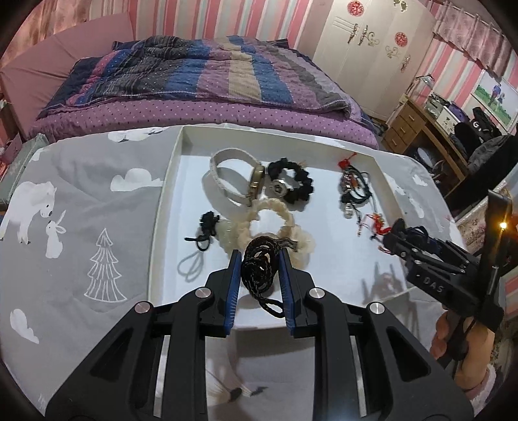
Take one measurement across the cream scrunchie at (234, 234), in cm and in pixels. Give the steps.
Real size: about 10.4 cm
Edges: (220, 219), (313, 238)
Size in pixels = sqrt((313 - 220)^2 + (238 - 219)^2) = 95 px
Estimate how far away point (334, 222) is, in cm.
25.0
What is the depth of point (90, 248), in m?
0.155
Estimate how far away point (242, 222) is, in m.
0.193
